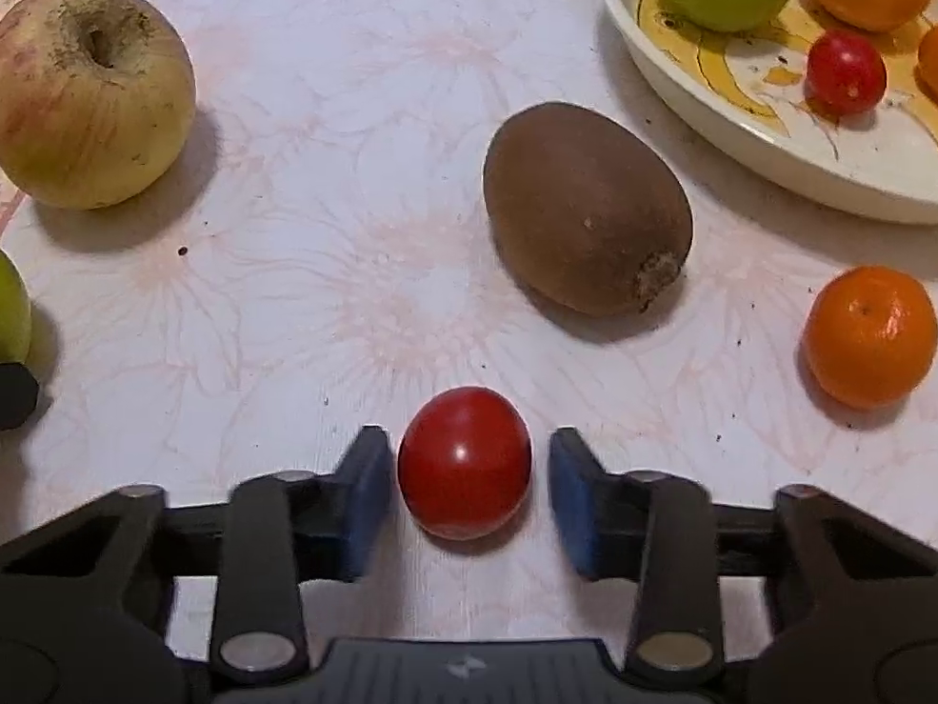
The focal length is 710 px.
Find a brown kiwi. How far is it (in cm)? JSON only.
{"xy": [588, 206], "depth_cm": 17.1}
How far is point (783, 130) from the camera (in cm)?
22.4
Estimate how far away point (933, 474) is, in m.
0.160
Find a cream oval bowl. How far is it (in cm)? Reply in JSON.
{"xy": [928, 196], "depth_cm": 16.9}
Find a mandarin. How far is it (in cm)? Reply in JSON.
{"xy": [869, 335], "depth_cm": 15.5}
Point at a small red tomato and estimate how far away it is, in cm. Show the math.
Position in the image: (467, 456)
Edge pixels: (465, 386), (465, 542)
Size in the image = 542 - 386 = 156 px
Physical size: about 3.4 cm
Distance from the camera = focal length * physical size / size in the image = 710 * 3.4 / 156 = 15.5 cm
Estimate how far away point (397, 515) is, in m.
0.160
